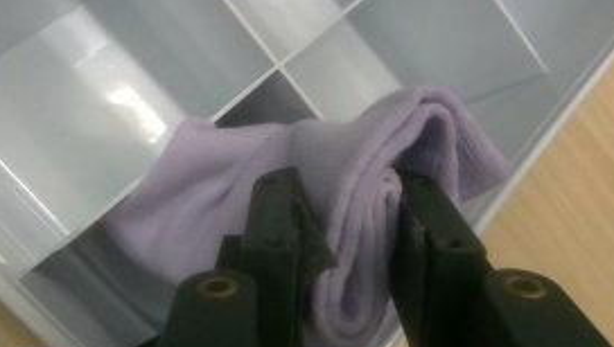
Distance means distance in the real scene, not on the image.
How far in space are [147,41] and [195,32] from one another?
0.031m

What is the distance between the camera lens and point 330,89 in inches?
7.75

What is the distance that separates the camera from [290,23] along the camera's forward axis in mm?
193

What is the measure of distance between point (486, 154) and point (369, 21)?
0.121m

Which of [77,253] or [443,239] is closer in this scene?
[443,239]

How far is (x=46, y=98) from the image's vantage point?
6.07 inches

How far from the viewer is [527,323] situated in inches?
2.41

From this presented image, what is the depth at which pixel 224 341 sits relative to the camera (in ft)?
0.189

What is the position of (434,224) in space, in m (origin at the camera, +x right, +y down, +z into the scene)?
(0.020, 0.008, 0.078)

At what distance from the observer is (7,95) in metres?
0.150

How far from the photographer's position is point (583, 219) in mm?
252

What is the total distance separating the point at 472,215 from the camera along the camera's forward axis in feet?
0.347

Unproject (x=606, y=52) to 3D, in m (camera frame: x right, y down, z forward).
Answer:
(0.092, -0.037, 0.153)

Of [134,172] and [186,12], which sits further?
[134,172]

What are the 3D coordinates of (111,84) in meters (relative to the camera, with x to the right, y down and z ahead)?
(-0.066, -0.030, 0.163)

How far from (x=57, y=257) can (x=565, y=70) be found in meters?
0.174

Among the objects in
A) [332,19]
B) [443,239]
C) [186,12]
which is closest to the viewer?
[443,239]

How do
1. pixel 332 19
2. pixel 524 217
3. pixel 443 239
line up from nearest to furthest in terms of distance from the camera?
pixel 443 239
pixel 332 19
pixel 524 217

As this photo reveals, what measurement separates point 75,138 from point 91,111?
0.034 feet

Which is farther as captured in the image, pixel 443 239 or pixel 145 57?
pixel 145 57

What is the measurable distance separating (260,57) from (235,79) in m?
0.021

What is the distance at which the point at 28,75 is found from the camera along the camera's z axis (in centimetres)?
15.3
